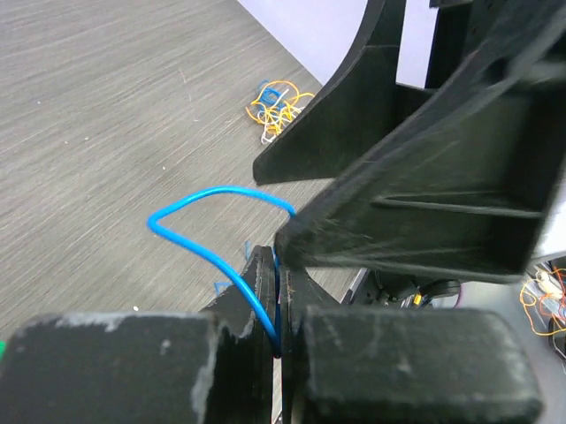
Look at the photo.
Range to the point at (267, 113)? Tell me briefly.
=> Roughly 553 mm from the viewpoint.
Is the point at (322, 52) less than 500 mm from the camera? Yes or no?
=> No.
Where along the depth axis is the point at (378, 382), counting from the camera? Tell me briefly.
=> About 30 mm.
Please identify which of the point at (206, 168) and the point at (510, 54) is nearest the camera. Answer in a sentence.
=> The point at (510, 54) is nearer the lens.
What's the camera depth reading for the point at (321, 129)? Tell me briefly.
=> Close to 179 mm.
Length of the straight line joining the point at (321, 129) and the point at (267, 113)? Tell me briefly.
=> Somewhere around 394 mm.
